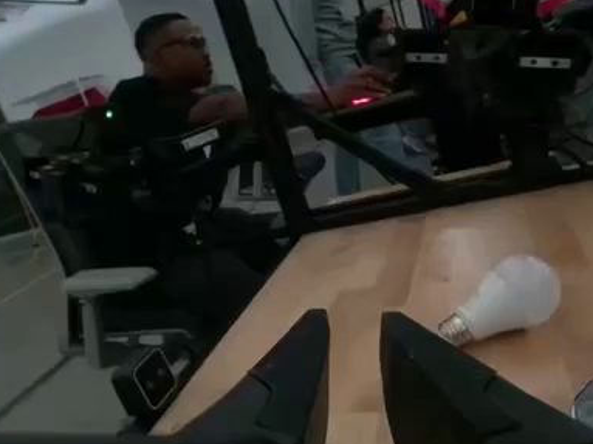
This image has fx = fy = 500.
1. What is the distance between the camera and the point at <231, 396>? Use centimetres. No need to be exact.
7 cm
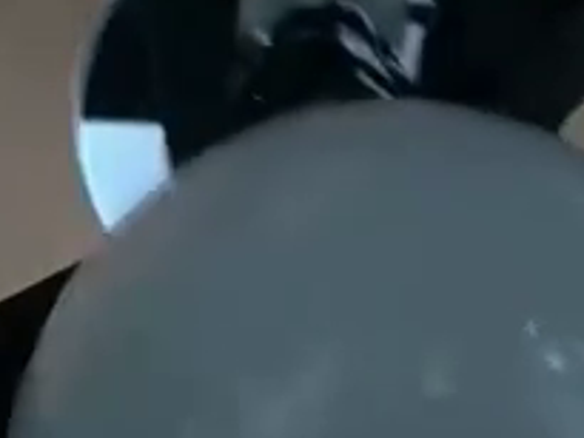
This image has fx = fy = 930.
2. What is the distance between the camera and the point at <95, 61>? Use centimetres. No need to be exact.
20 cm
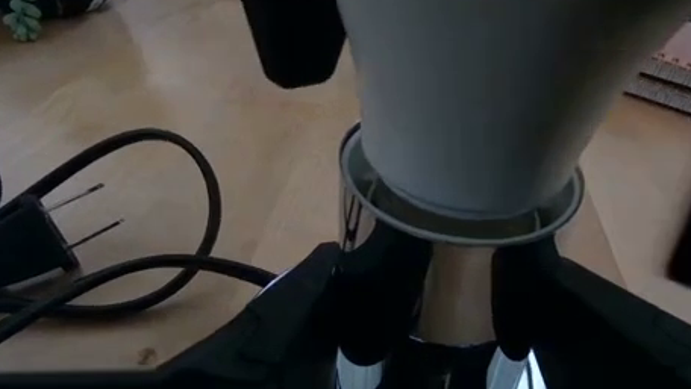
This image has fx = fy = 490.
3. What is the distance between the camera and the point at <473, 202>? Use centimetres. No need to be exact.
8 cm
